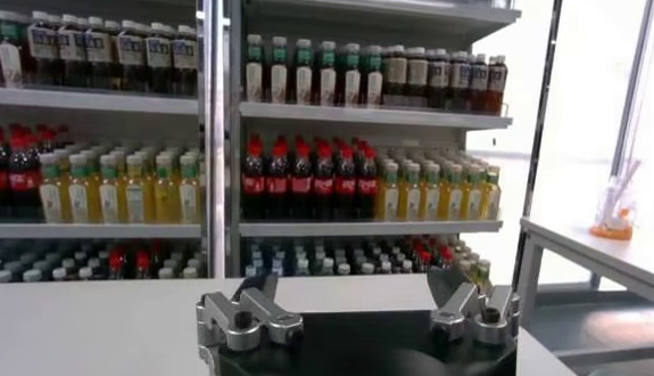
What's the range from the camera to the point at (499, 22)? Report lengths in metres. -> about 1.21 metres
What's the range from the camera to the point at (57, 65)? Report lengths in metres. -> about 1.05 metres
What's the range from the camera to the point at (582, 337)? Report lengths in metres. -> about 1.80 metres
What's the range from the camera to the point at (2, 292)? Report lengths in metres. -> about 0.55 metres
